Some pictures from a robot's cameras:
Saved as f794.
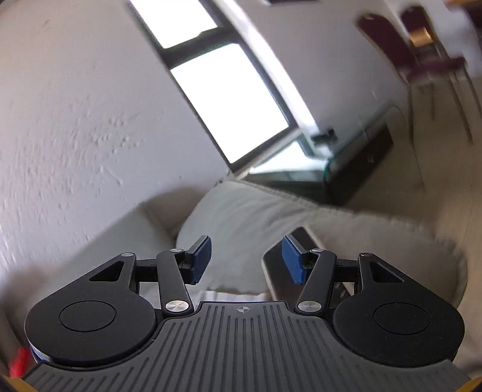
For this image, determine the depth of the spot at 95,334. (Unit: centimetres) Somewhere near 4.0 cm.
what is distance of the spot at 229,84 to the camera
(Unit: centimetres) Roughly 71.1 cm from the viewpoint.
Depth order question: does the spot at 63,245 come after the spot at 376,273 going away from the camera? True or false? True.
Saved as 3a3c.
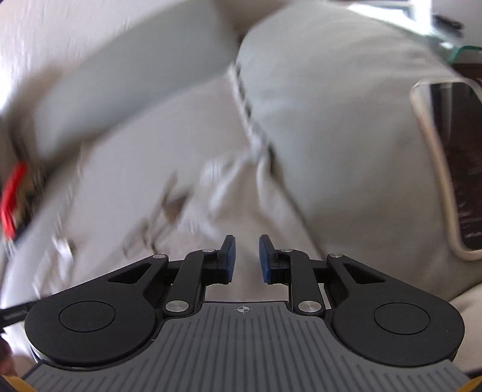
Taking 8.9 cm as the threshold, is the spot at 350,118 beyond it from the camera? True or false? True.
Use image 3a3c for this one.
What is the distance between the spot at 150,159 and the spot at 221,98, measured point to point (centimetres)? The distance is about 16.2 cm.
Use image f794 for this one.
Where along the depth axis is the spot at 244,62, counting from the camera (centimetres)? 71.8 cm, roughly.
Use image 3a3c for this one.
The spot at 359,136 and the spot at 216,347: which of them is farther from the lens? The spot at 359,136 lies farther out.
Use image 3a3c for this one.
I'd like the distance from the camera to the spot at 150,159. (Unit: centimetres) Looks like 32.3 cm.
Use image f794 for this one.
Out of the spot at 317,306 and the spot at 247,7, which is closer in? The closer one is the spot at 317,306.
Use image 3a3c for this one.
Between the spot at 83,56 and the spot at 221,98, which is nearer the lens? The spot at 221,98 is nearer.
